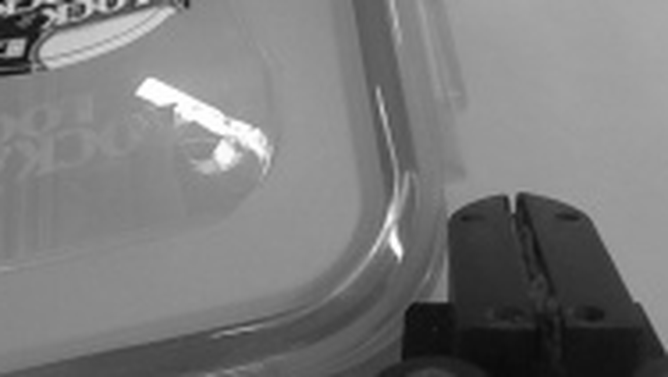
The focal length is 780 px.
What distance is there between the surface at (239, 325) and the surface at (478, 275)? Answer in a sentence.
In the real scene, the surface at (239, 325) and the surface at (478, 275) are separated by 3 cm, point to point.

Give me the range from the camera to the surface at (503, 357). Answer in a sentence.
The camera depth at the surface at (503, 357) is 7 cm.

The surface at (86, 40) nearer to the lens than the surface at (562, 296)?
no

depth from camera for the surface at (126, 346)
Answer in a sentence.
The camera depth at the surface at (126, 346) is 9 cm.

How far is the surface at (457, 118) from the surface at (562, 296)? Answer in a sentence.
A straight line from the surface at (457, 118) to the surface at (562, 296) would be 8 cm long.

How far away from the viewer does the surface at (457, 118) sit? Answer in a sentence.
From the lens, the surface at (457, 118) is about 15 cm away.

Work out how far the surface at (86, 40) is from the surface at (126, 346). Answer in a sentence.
The distance of the surface at (86, 40) from the surface at (126, 346) is about 5 cm.

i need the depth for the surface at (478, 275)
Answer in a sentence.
The distance between the lens and the surface at (478, 275) is 8 cm.

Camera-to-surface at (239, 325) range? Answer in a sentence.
The z-distance from the camera to the surface at (239, 325) is 9 cm.

